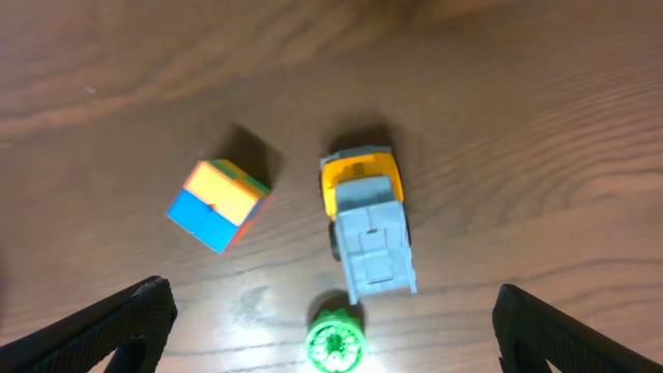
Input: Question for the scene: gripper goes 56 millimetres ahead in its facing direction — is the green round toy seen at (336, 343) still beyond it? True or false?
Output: true
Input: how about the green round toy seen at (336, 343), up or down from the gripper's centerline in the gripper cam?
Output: down
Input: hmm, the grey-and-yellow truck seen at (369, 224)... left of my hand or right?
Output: right
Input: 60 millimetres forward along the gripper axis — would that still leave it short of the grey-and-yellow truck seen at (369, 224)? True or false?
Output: true
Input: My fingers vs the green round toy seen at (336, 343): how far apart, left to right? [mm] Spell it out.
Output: five millimetres to the right
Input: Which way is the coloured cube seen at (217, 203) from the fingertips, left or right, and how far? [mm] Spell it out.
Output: eighty-one millimetres to the left
